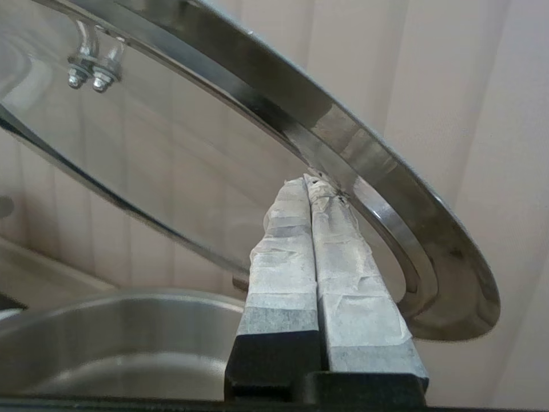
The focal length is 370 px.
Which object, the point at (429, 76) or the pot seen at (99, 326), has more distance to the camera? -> Of the point at (429, 76) and the pot seen at (99, 326), the more remote from the camera is the pot seen at (99, 326).
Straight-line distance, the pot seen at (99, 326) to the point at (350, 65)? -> The vector from the pot seen at (99, 326) to the point at (350, 65) has a length of 33.3 cm.
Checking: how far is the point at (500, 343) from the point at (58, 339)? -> distance from the point at (500, 343) to the point at (58, 339) is roughly 39.3 cm
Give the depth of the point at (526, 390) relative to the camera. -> The z-distance from the camera to the point at (526, 390) is 31.5 cm.
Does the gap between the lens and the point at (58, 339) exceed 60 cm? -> No
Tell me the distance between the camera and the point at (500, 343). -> The depth of the point at (500, 343) is 31.7 cm.
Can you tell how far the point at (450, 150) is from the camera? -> Looking through the camera, the point at (450, 150) is about 30.3 cm away.
